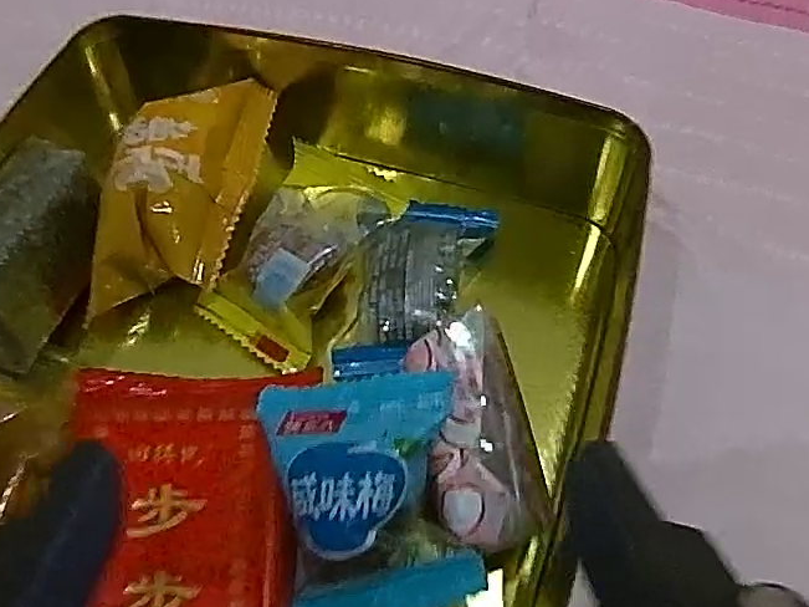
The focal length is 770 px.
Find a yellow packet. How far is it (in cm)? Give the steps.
Position in the image: (184, 162)
Edge pixels: (105, 178), (236, 222)
Size in pixels = √((236 - 105)² + (222 - 178)²) = 138 px
Physical size ≈ 3.8 cm
Distance = focal length × physical size / size in pixels = 770 × 3.8 / 138 = 21.2 cm
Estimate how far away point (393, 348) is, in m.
0.188
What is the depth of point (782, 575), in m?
0.162
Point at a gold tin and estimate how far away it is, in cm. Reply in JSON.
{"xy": [474, 133], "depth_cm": 21.4}
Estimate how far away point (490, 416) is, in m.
0.156
